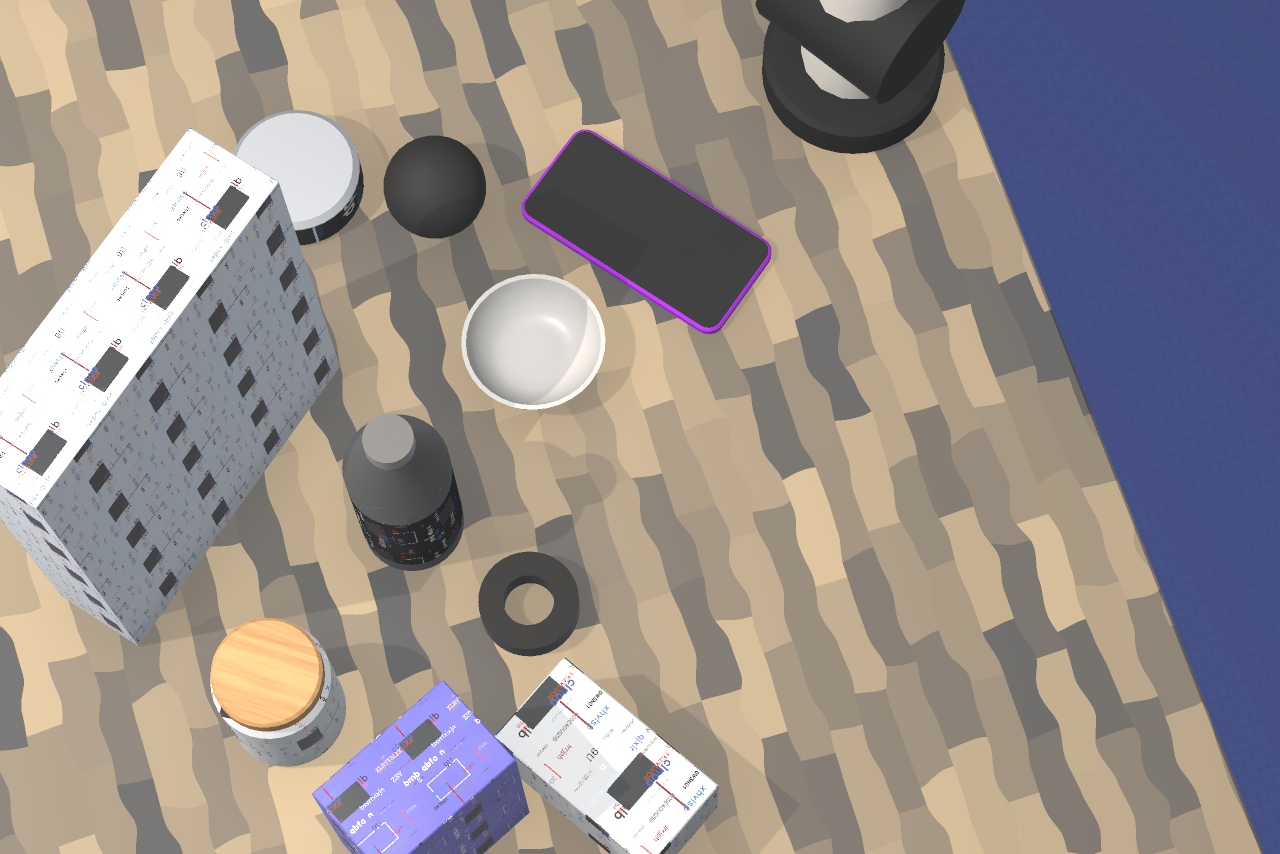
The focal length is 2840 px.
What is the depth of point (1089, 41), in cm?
269.4
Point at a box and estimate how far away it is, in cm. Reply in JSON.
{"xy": [426, 785], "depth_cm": 159.0}
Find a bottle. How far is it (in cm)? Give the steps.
Position in the image: (404, 491)
Edge pixels: (354, 508), (454, 475)
Apparent span = √((454 − 354)² + (508 − 475)²) = 105 px
Actual span ≈ 6.2 cm
Distance from the camera = focal length × actual span ÷ apparent span = 2840 × 6.2 ÷ 105 = 167.7 cm
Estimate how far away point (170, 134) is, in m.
1.89
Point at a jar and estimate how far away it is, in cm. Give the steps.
Position in the image: (278, 692)
Edge pixels: (224, 719), (331, 665)
Apparent span = √((331 − 224)² + (719 − 665)²) = 120 px
Actual span ≈ 7.1 cm
Distance from the camera = focal length × actual span ÷ apparent span = 2840 × 7.1 ÷ 120 = 168.0 cm
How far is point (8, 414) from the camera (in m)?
1.51
